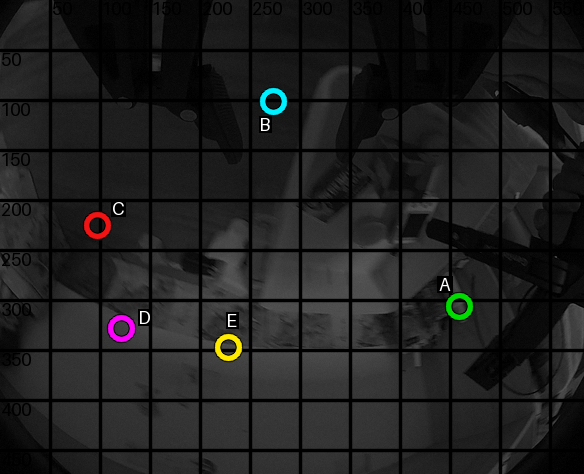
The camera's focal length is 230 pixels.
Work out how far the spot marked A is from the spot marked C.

Best guess: 77.5cm.

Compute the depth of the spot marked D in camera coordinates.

31.5cm, roughly.

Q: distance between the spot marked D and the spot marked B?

That's roughly 48.0cm.

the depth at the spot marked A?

Close to 37.1cm.

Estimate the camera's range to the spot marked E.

37.9cm from the camera.

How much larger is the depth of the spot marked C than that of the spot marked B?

Around 10.5cm, I think.

